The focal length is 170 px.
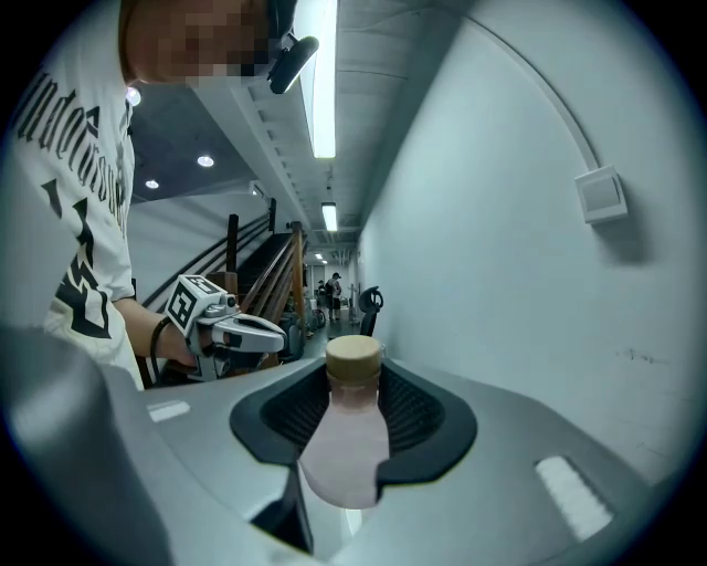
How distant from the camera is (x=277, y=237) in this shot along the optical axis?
182.09 inches

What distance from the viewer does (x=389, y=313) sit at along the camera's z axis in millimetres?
1625

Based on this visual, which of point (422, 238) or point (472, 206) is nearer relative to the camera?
point (472, 206)

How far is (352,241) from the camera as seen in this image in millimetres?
4278

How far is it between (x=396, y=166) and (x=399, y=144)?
0.587 ft

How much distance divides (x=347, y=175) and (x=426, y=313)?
6.602 ft

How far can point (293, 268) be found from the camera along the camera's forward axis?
2887 millimetres

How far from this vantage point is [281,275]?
2.25 metres

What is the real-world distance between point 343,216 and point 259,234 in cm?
239.2

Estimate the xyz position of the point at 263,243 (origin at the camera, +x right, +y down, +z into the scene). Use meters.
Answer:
(-2.575, -1.029, 4.229)

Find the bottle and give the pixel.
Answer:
[346,442]

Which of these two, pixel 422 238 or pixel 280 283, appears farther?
pixel 280 283

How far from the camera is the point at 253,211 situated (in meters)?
3.84

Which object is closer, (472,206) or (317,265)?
(472,206)

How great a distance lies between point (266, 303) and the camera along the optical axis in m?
1.79

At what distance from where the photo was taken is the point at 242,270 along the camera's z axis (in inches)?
120.58

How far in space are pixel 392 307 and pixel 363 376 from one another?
1477 millimetres

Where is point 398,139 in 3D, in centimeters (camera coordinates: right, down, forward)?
(33.3, -112.0, 107.4)
